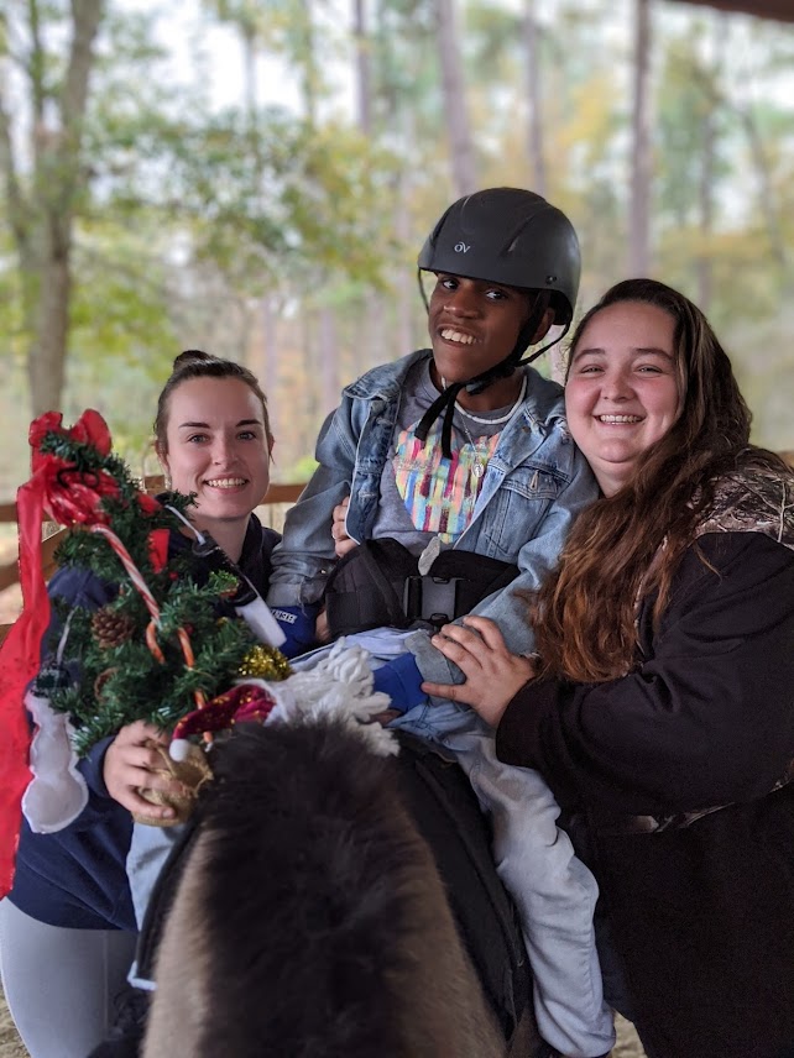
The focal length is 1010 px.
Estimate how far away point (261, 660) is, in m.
1.43
